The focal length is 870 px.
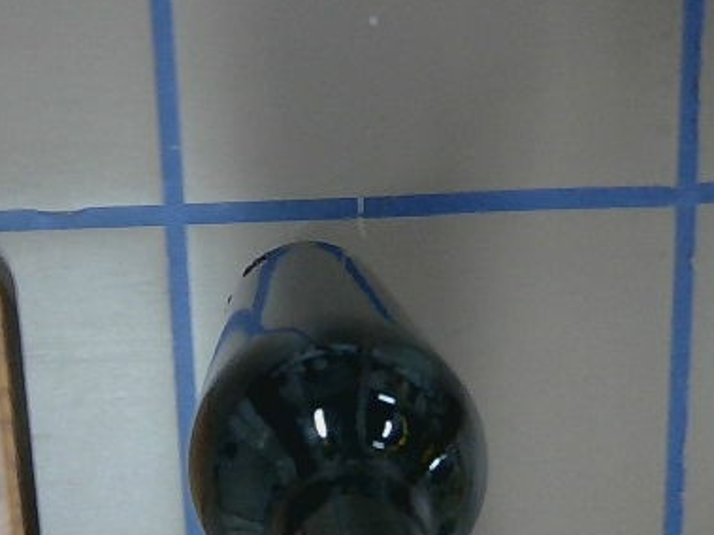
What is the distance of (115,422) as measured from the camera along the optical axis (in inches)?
16.63

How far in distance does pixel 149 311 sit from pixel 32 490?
0.363 feet

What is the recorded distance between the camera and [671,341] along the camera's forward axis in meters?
0.44

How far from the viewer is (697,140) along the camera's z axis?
42.9cm

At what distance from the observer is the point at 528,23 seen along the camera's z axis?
416mm

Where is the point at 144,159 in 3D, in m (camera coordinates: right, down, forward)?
(-0.101, -0.051, 0.410)

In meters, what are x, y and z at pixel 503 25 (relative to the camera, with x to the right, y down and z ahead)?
(0.067, -0.112, 0.416)

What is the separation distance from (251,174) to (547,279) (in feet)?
0.50

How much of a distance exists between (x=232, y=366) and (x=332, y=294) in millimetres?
50

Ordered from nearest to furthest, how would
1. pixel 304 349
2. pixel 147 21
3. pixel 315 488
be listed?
1. pixel 315 488
2. pixel 304 349
3. pixel 147 21

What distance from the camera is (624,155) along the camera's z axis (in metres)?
0.43

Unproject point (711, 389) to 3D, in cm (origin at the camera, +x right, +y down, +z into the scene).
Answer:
(17.6, 6.1, 44.4)

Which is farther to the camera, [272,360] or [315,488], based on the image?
[272,360]

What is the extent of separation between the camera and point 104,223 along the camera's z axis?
41.1 centimetres

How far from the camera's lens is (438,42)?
414mm

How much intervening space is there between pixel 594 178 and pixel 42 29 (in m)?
0.27

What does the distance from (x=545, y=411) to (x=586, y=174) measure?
0.387 feet

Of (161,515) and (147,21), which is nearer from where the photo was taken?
(147,21)

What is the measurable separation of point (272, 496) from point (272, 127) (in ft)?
0.84

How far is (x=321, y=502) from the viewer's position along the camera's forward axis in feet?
0.57

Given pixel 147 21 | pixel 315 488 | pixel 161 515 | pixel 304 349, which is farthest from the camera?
pixel 161 515

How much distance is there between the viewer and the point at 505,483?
441 millimetres
